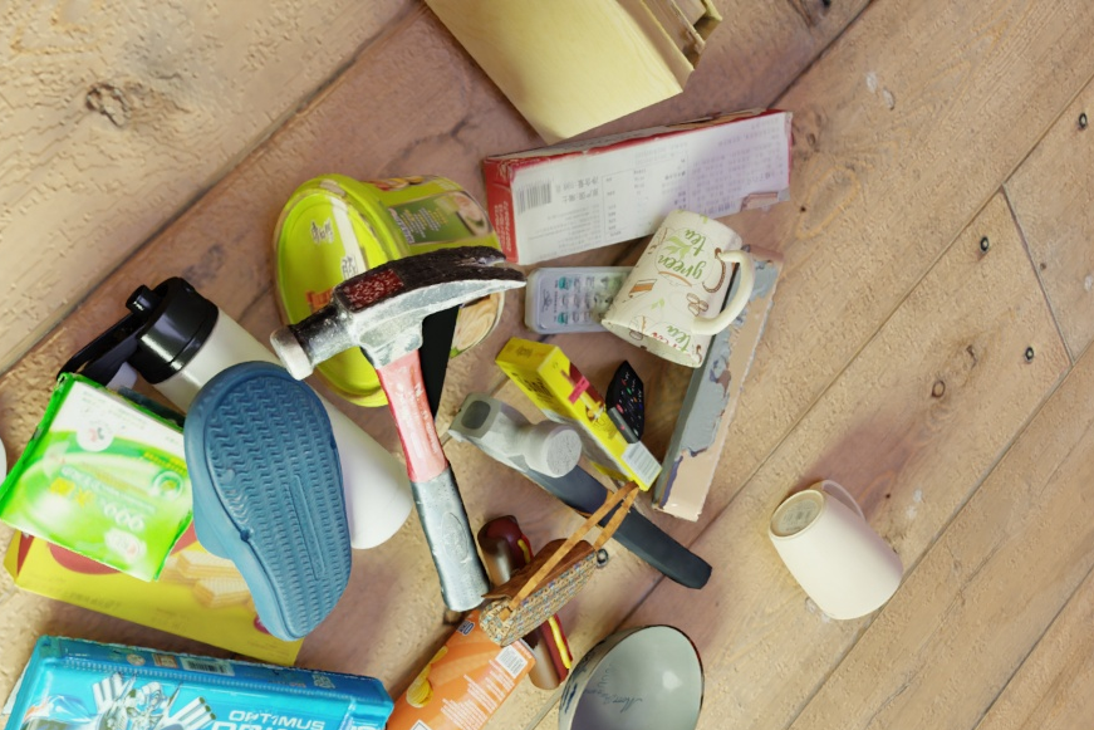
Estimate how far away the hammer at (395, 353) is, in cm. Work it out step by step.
Edges: (454, 246), (454, 612)
True size parallel to the image plane ~ 23.1 cm
Apparent size = 612 - 246 = 366 px
Focal length ~ 1150 px
Depth = focal length * true size / apparent size = 1150 * 23.1 / 366 = 72.6 cm
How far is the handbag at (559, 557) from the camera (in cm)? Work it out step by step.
Edges: (478, 626), (638, 492)
True size parallel to the image plane ~ 14.4 cm
Apparent size = sqrt((638 - 478)**2 + (626 - 492)**2) = 209 px
Depth = focal length * true size / apparent size = 1150 * 14.4 / 209 = 79.2 cm
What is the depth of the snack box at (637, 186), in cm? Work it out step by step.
Edges: (487, 214), (789, 157)
True size parallel to the image plane ~ 23.6 cm
Apparent size = sqrt((789 - 487)**2 + (214 - 157)**2) = 307 px
Depth = focal length * true size / apparent size = 1150 * 23.6 / 307 = 88.4 cm
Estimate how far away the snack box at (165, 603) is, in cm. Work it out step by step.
Edges: (4, 556), (301, 643)
True size parallel to the image plane ~ 20.2 cm
Apparent size = sqrt((301 - 4)**2 + (643 - 556)**2) = 309 px
Depth = focal length * true size / apparent size = 1150 * 20.2 / 309 = 75.2 cm
